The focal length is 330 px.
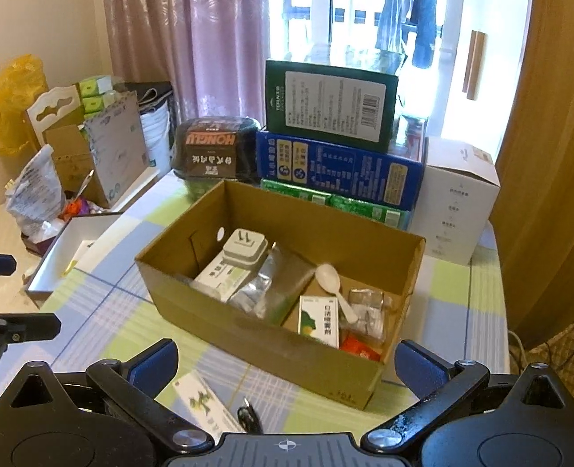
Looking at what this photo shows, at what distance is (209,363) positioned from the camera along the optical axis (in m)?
0.424

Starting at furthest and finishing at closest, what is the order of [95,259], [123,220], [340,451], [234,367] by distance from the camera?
[123,220], [95,259], [234,367], [340,451]

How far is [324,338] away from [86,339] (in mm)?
369

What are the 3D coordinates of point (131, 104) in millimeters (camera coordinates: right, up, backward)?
(-663, 567, -1246)

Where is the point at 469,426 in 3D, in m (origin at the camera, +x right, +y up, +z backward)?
(0.039, -0.039, -0.053)

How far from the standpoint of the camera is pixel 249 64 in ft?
4.464

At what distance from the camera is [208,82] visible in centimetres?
147.2

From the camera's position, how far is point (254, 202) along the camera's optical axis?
531 mm

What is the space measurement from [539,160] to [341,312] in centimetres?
54.6

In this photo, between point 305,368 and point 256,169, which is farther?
point 256,169

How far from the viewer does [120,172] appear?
4.109 ft

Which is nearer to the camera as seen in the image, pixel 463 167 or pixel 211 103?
pixel 463 167

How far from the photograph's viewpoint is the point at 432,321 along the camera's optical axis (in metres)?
0.470

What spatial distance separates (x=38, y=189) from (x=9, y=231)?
293 mm

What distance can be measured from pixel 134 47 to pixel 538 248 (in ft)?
6.432

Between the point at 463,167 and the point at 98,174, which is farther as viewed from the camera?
the point at 98,174

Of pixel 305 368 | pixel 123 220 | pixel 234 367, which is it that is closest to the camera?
pixel 305 368

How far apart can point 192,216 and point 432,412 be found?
1.512 ft

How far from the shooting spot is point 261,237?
1.748 ft

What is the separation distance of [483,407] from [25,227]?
1.360 m

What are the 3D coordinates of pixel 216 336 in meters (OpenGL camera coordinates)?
(-0.093, -0.136, -0.417)

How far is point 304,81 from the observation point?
45.1cm

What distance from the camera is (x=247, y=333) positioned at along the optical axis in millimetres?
364
